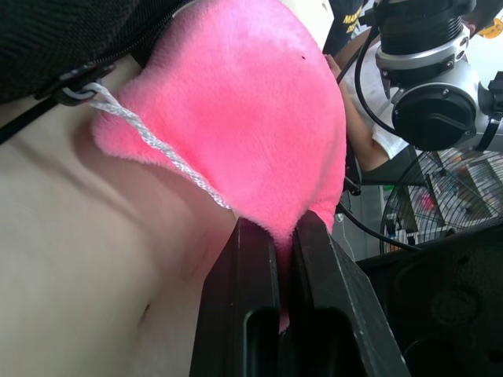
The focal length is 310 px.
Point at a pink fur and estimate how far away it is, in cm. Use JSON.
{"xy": [236, 88], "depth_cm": 8.5}
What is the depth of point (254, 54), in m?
0.090
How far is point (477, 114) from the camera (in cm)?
24.8
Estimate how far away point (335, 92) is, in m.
0.101
